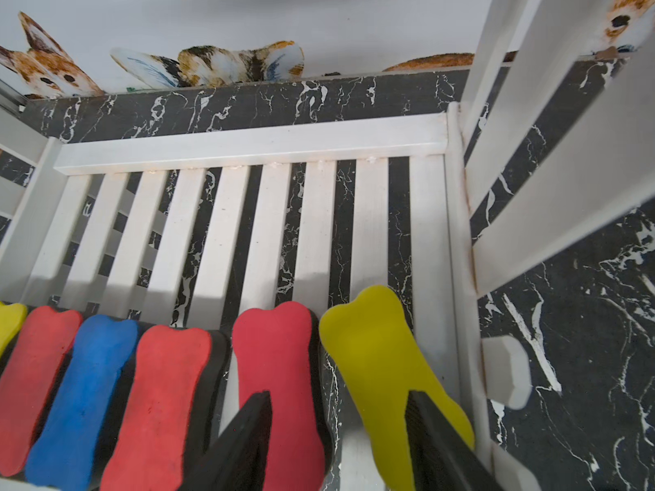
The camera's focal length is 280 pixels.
TCP line-up move for the red foam-topped eraser at (19, 422):
15.7 centimetres left / 4.3 centimetres down
the yellow eraser at (369, 341) left/right from fingers:
1.2 centimetres right
the yellow eraser at (369, 341) z distance from camera:
12.0 centimetres
fingertip approach distance the red foam-topped eraser at (19, 422):
2.1 centimetres
